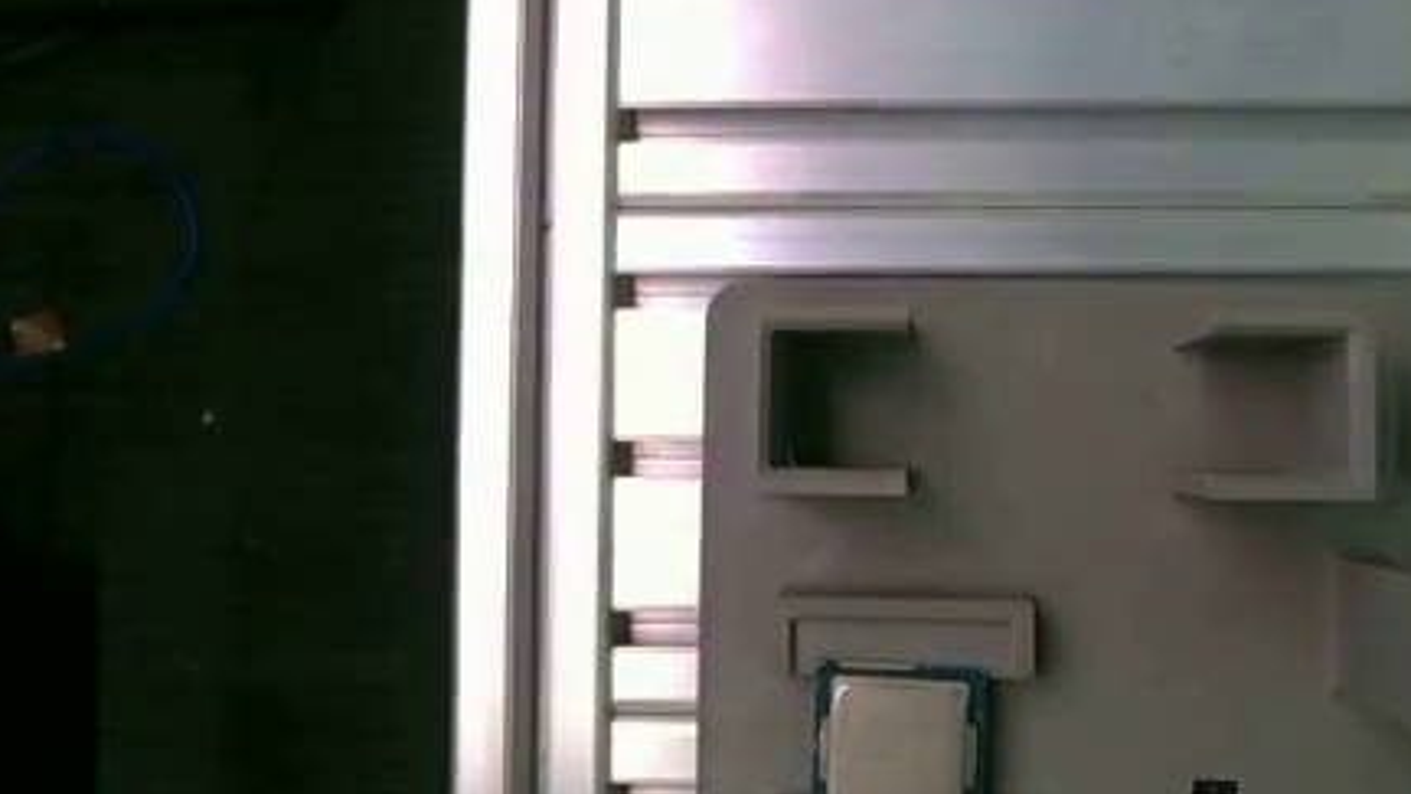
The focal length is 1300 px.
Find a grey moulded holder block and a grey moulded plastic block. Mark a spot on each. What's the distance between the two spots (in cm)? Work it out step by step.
Grey moulded holder block: pixel (1288, 380), depth ≈ 29.2 cm
Grey moulded plastic block: pixel (925, 632), depth ≈ 28.7 cm
Difference across the image ≈ 9.9 cm
Depth difference = 29.2 - 28.7 = 0.5 cm
Distance = √(difference across the image² + depth difference²) = √(9.9² + 0.5²) = 9.9 cm
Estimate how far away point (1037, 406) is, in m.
0.299
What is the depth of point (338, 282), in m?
1.187
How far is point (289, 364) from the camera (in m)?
1.185
